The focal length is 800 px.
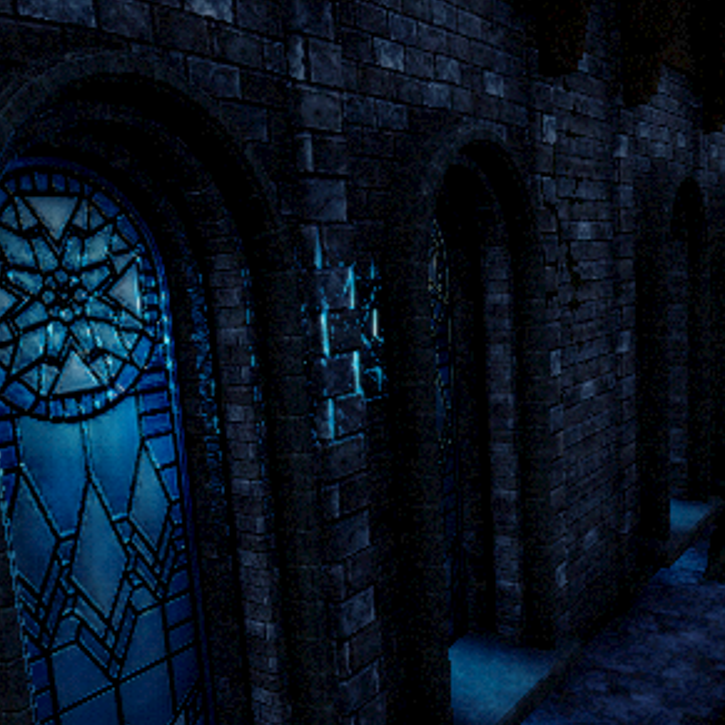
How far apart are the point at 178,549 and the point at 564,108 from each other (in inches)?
210

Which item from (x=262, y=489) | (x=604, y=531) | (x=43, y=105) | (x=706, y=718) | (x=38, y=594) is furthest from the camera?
(x=604, y=531)

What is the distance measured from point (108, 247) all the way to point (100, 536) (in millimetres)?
1426

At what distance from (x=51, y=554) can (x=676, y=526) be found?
817 centimetres

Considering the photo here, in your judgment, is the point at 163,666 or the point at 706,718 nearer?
the point at 163,666

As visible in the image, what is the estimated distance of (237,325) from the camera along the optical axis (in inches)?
157

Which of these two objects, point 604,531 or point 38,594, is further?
point 604,531

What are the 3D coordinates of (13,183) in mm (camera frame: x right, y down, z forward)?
(-1549, -784, 3452)

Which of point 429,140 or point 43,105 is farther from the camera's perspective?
point 429,140

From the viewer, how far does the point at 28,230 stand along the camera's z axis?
11.5ft

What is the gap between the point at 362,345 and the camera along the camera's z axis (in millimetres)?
4930

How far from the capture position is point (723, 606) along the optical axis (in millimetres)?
8932

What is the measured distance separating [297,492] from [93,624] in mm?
1214

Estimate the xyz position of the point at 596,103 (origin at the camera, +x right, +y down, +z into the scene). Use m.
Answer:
(2.16, -2.40, 8.10)

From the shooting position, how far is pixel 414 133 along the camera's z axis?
543 centimetres

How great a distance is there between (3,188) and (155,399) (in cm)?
127

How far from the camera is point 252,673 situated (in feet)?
13.9

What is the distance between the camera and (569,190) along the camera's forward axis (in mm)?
7582

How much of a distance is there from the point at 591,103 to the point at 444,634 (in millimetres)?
5267

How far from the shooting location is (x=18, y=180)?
3473mm

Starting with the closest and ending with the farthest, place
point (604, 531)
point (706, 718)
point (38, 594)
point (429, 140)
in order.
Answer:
1. point (38, 594)
2. point (429, 140)
3. point (706, 718)
4. point (604, 531)

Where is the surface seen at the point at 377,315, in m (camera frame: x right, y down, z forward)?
(0.07, -0.28, 5.06)

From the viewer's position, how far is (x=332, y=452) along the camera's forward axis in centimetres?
457
